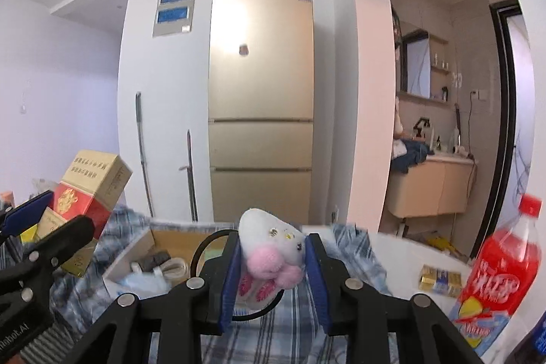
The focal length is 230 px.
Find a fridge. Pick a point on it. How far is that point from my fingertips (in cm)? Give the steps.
Where the fingertips would meet: pixel (272, 243), depth ≈ 12.9 cm
Fridge: pixel (262, 22), depth ≈ 97.4 cm
Forward = object depth − fingertip depth = 97.4 − 12.9 = 84.5 cm
Right of the fingertips ≈ -4.2 cm
Down from the fingertips ≈ -81.6 cm
Total distance = √(forward² + right² + down²) = √(84.5² + (-4.2)² + (-81.6)²) = 117.5 cm
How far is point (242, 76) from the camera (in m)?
1.051
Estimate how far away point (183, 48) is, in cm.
144.4
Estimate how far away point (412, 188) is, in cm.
127.7
